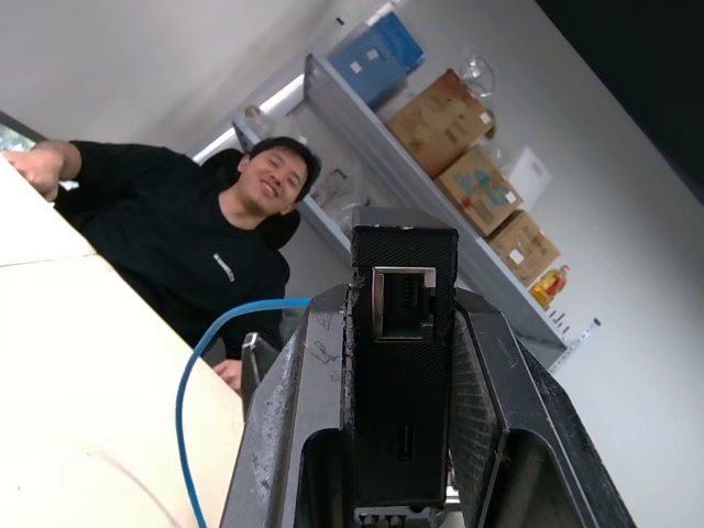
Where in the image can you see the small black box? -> (400,362)
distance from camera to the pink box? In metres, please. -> No pink box in view, so I can't say.
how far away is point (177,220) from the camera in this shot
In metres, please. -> I'd estimate 0.921 m.
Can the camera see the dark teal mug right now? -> no
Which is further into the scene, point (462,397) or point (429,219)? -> That would be point (429,219).
